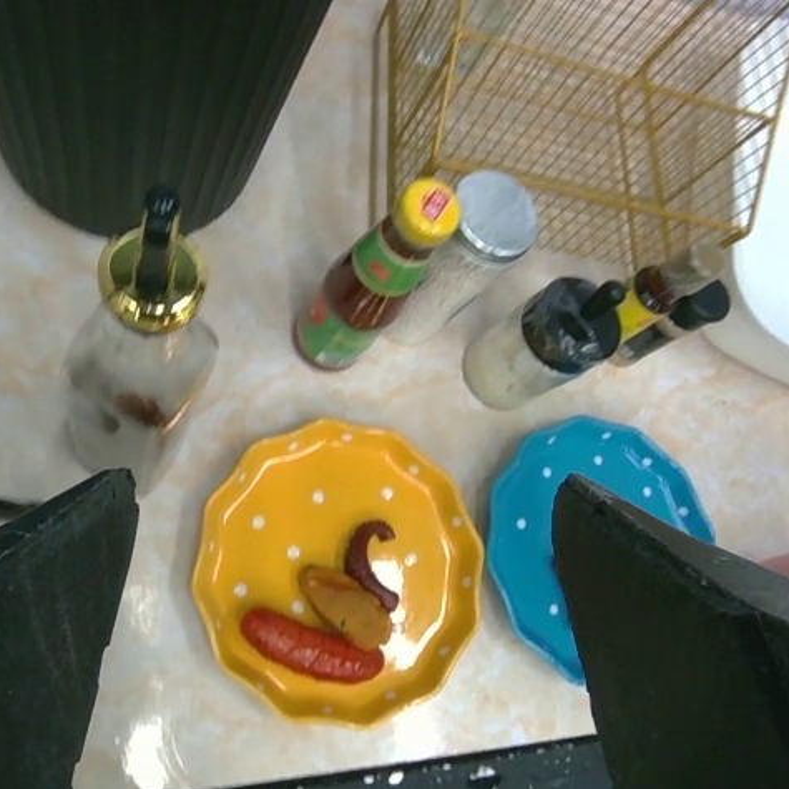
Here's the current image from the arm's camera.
Operator: If the gripper pushed the silver-lidded jar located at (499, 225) sideways away from itself, which way would the silver-lidded jar slide, left or right, from the camera's view?
Robot: Right
Operator: Would at least one of these be false in the camera view: 'the silver-lidded jar is right of the gripper', 'the gripper is left of the silver-lidded jar'?
Robot: No
